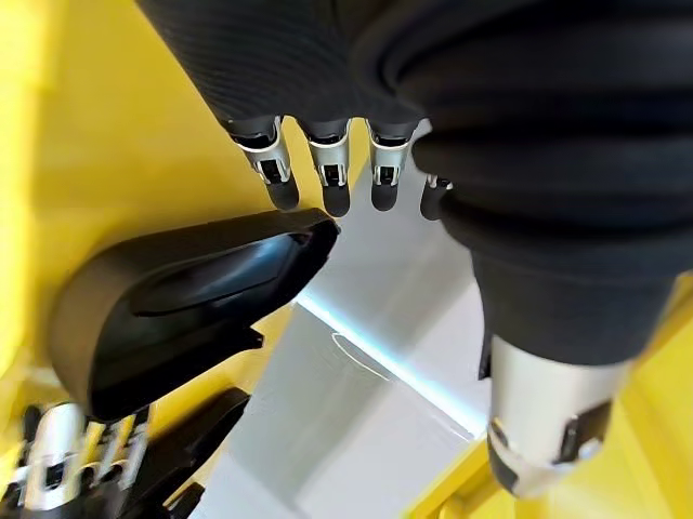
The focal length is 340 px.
Checking the spot at 456,401 against the spot at 450,189, the one with less depth is the spot at 450,189.
The spot at 11,30 lies at a distance from the spot at 450,189 of about 6.4 inches.
Relative to the camera, the spot at 570,439 sits at a depth of 2.7 inches.
The distance from the camera to the spot at 266,36 comes out to 2.6 inches.
The range from the camera to the spot at 62,199 is 6.3 inches.
The spot at 172,121 appears at a camera distance of 7.4 inches.
The spot at 11,30 has a depth from the camera of 4.5 inches.
